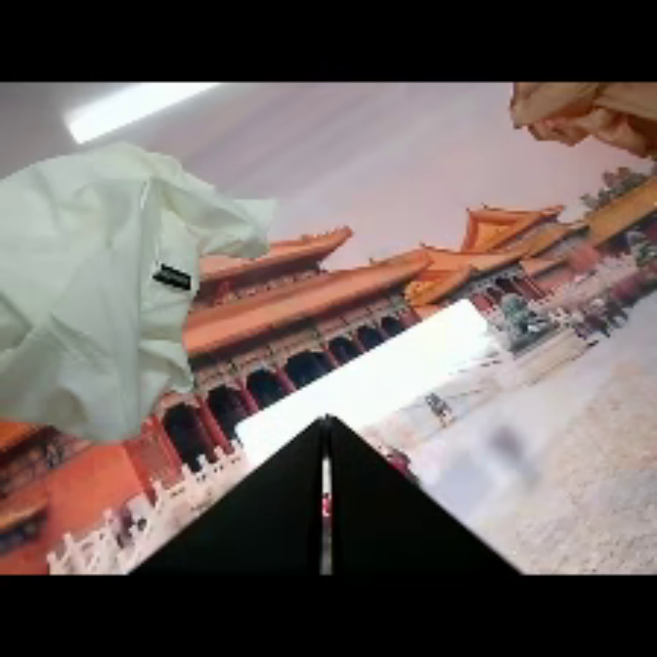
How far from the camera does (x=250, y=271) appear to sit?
664 mm

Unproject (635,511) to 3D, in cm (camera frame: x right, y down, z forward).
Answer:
(24.0, 12.6, 51.5)

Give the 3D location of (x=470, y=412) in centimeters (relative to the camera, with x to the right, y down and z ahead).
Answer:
(13.5, 6.0, 58.0)

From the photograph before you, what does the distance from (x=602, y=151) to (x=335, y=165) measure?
265mm

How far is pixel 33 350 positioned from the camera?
556mm

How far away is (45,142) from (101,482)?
0.39 metres

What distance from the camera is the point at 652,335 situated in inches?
23.40

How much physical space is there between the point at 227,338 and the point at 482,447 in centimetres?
23.9

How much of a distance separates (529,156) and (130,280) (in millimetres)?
411

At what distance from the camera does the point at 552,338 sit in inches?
23.79

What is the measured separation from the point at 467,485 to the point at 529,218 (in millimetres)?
272

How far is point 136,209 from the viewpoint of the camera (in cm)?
59.9

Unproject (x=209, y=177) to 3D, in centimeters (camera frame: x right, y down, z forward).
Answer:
(-9.9, -16.6, 72.1)

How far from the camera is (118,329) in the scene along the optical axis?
57.0 centimetres

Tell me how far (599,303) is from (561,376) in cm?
8.3

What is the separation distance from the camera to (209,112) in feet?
2.50

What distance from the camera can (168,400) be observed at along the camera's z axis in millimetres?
611

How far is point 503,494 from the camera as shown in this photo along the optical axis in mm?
540
